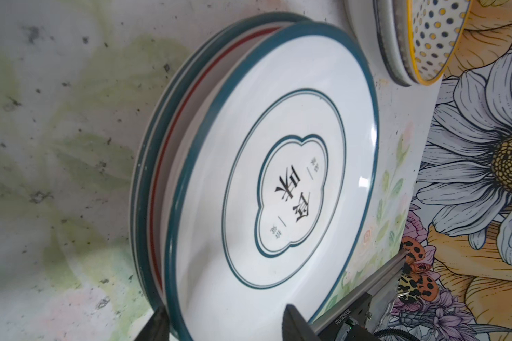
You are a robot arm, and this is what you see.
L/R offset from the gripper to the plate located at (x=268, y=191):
2.4 centimetres right
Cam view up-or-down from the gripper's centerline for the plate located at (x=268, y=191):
up
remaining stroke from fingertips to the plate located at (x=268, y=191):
5.9 centimetres
